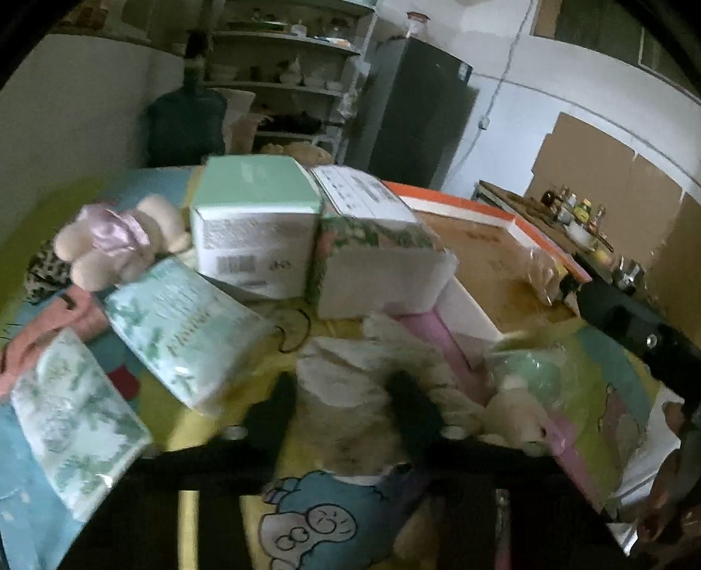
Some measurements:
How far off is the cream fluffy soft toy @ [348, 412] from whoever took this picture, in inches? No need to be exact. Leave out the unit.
4

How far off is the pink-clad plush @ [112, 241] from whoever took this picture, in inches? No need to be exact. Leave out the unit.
5

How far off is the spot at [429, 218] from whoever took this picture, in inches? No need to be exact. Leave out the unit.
13

